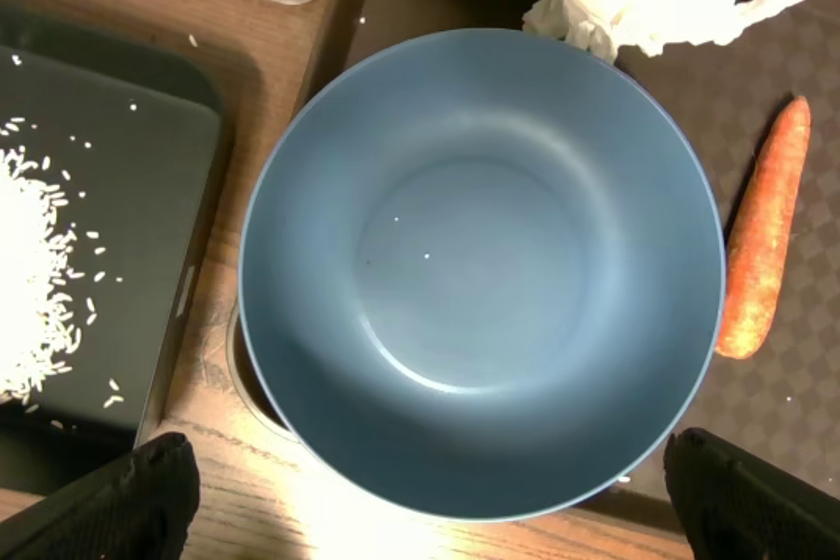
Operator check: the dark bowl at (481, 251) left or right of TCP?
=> Right
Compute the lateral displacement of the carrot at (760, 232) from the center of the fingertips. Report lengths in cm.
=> Right by 16.1 centimeters
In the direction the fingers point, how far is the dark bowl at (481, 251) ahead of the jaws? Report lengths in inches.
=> 6.4 inches
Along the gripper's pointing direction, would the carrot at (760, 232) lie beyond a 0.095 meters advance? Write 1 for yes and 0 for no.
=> 1
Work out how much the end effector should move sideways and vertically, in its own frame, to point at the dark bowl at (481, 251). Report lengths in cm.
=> Right by 2.7 centimeters; down by 2.7 centimeters
